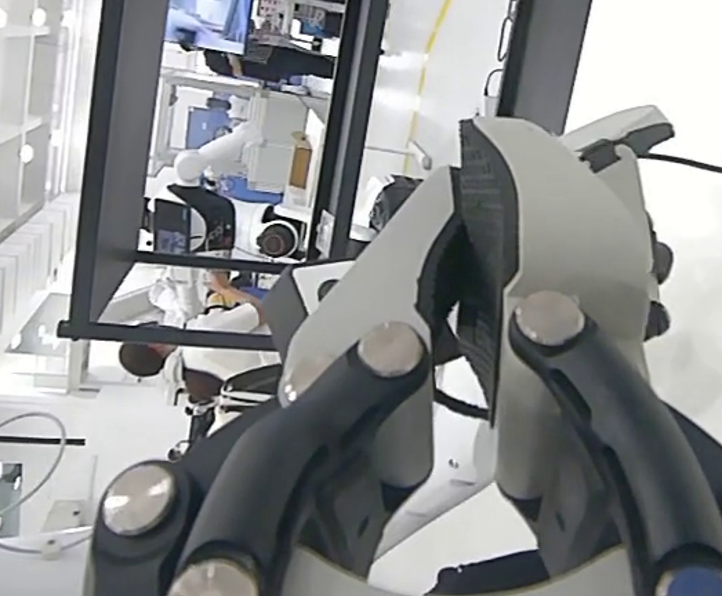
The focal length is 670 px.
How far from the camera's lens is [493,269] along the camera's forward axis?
11.0cm

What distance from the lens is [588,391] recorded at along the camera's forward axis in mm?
78

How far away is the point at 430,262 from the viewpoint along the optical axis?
4.24 inches

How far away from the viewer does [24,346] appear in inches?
219.08

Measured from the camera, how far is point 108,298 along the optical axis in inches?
40.13

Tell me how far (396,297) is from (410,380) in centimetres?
2.0

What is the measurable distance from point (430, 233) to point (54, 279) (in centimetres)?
622.7

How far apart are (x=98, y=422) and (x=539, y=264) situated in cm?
559.2

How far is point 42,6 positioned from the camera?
524.1cm

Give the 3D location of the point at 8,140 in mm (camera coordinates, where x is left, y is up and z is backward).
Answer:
(2732, 1207, -5507)

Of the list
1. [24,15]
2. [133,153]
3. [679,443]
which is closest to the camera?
[679,443]

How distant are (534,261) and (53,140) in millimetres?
6242

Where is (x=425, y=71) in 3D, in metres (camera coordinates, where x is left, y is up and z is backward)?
(-0.314, 1.179, -3.478)

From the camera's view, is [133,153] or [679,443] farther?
[133,153]

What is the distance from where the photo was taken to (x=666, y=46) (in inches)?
16.64

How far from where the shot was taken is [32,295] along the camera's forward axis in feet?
18.928

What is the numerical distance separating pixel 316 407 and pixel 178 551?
0.73 inches

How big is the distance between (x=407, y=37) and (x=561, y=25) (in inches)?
118.01

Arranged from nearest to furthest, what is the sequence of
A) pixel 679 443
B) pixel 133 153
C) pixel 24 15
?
1. pixel 679 443
2. pixel 133 153
3. pixel 24 15

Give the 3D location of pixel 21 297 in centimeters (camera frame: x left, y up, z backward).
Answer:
(255.7, 2.8, -568.2)

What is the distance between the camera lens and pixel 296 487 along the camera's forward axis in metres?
0.078
